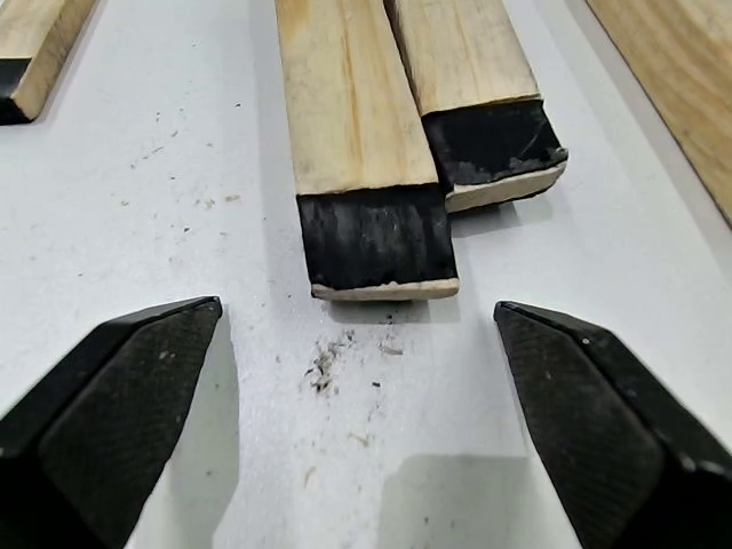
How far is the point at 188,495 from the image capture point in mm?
88

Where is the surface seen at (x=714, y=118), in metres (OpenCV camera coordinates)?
(0.121, -0.061, 0.119)

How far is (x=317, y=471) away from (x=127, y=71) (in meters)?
0.163

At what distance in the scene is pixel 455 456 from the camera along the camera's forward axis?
3.68 inches

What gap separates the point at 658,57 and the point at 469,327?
5.34 inches

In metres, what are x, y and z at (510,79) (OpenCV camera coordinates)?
(0.044, -0.065, 0.106)

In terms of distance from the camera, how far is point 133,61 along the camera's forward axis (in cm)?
13.7

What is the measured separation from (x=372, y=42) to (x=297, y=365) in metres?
0.104

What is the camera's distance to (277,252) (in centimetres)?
11.3

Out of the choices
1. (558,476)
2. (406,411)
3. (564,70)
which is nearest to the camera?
(558,476)

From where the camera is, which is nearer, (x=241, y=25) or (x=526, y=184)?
(x=526, y=184)

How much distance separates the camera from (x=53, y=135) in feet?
0.408

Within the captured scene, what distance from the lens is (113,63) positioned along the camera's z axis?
0.448 feet

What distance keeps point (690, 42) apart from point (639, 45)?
0.021 meters

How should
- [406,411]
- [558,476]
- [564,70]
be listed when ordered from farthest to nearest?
[564,70] > [406,411] > [558,476]

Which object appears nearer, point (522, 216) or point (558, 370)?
point (558, 370)

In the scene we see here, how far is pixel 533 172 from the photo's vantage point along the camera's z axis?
3.84 inches

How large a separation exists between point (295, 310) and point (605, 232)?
107mm

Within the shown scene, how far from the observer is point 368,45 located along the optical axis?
4.36 inches

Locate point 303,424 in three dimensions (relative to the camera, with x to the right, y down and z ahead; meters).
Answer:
(-0.017, 0.036, 0.095)

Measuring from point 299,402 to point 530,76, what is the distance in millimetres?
119

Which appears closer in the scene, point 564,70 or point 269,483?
point 269,483

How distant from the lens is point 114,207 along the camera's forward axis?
116 millimetres
